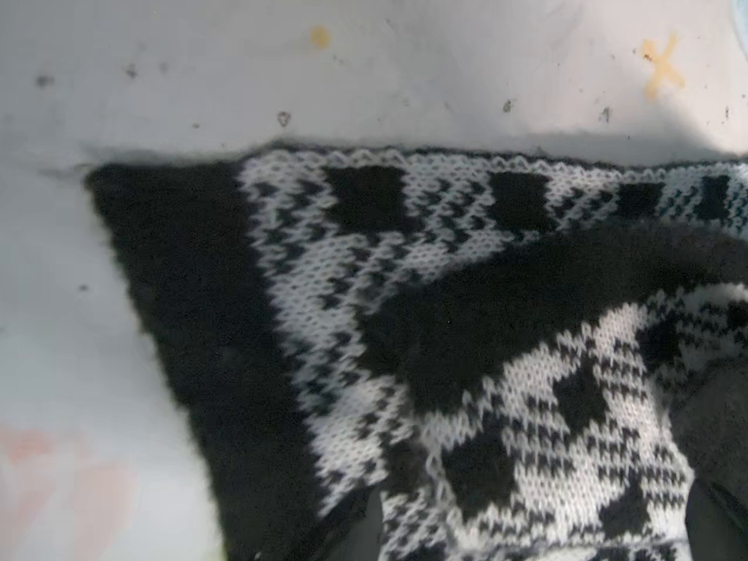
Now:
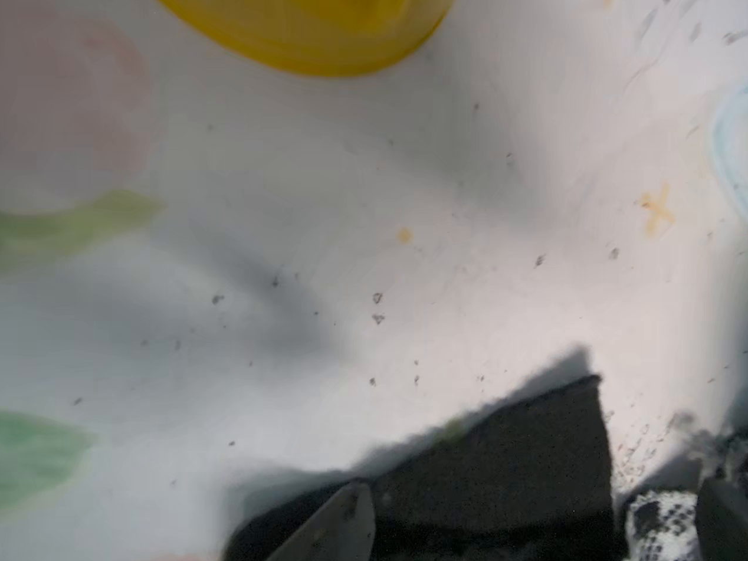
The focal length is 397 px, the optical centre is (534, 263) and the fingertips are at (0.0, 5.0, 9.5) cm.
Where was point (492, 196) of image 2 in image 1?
[442, 6]
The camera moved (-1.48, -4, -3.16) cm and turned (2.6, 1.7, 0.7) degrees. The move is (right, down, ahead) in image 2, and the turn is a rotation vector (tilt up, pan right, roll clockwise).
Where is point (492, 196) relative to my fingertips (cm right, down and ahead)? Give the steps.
In image 1: (442, 6)
Lens distortion: small
Corrected for the turn = (442, 6) rotated by (-2.6, -1.7, -0.7) degrees = (429, 30)
Parallax in y = 30 - 196 = -166 px
Pixels from centre = 30 - 263 = -233 px
Depth = (focal length × move down - pixels from centre × move ahead) / parallax = (397 × (-4) - (-233) × (-3.16)) / (-166) = (-1588 - 736.28) / (-166) = -2324.28 / (-166) = 14.0 cm
Right of the camera ≈ -1.5 cm
Down from the camera ≈ -2.2 cm
From the fingertips = (right, down, depth) - fingertips = (-1.5, -2.2, 14.0) - (0.0, 5.0, 9.5) = (-1.5, -7.2, 4.5) cm
Between the fingers? no
